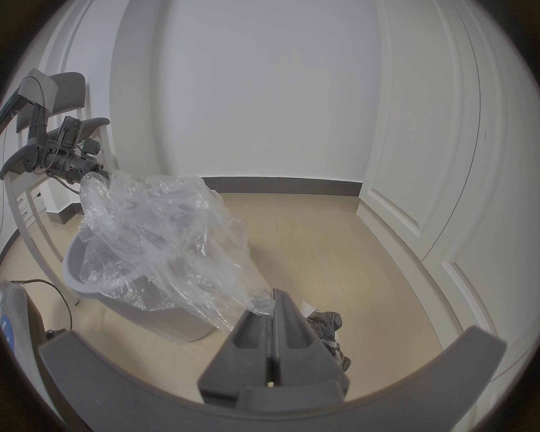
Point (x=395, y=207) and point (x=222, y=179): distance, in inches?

Just about 30.9 inches.

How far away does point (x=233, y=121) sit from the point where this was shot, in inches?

24.2 inches, roughly.

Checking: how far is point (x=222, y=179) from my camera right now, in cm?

It's roughly 76.6 centimeters from the lens.

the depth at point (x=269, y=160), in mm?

About 721 millimeters from the camera.

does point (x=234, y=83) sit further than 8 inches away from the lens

yep

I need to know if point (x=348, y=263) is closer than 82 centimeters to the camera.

yep

